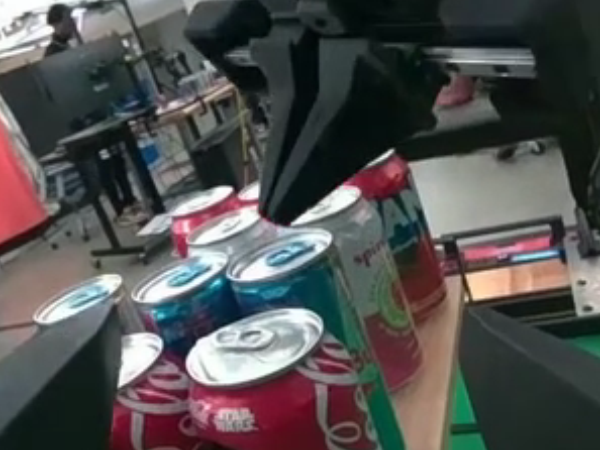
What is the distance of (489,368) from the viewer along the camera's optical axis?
9.8 cm

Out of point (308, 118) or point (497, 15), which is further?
point (308, 118)

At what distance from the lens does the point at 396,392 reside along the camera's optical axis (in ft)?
1.33

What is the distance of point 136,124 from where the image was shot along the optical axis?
13.966 feet

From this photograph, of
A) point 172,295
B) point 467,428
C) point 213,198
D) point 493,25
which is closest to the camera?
point 493,25

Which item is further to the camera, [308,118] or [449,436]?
[449,436]

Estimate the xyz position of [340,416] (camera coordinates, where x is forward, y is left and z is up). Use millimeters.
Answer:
(237, -14, -69)

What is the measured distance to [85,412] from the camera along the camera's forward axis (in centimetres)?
8.4

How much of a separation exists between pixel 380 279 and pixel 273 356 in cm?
16.2

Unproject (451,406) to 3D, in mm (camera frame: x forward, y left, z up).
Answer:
(393, -87, -106)

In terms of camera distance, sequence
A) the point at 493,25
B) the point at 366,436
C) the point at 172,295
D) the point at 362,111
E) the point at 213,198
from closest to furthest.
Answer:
the point at 493,25 → the point at 366,436 → the point at 362,111 → the point at 172,295 → the point at 213,198

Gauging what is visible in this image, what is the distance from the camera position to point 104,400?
0.09 m

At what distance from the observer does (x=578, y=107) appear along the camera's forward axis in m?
0.24

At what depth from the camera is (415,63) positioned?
0.858 ft

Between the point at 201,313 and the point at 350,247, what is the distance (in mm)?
108

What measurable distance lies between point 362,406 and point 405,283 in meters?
0.22

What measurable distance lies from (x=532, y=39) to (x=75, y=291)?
0.873 ft

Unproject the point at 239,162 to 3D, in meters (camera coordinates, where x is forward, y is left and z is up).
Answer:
(4.627, 0.442, 0.443)

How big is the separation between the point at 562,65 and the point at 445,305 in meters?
0.29

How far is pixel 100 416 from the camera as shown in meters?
0.09

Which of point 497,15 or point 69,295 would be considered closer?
point 497,15

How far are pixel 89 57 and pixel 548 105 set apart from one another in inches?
164.11

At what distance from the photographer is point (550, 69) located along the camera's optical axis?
22.7cm
